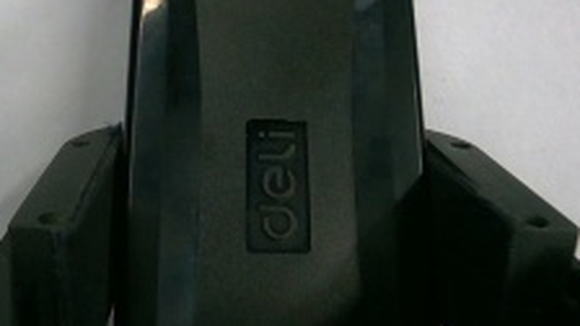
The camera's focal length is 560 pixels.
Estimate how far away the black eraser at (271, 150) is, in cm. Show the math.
True size ≈ 4.3 cm
Endpoints: (128, 150), (420, 150)
Size in the image = 420 − 128 = 292 px
Depth = focal length × true size ÷ size in the image = 560 × 4.3 ÷ 292 = 8.2 cm
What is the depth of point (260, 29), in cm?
8.6
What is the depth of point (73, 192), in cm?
7.4
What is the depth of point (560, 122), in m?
0.127
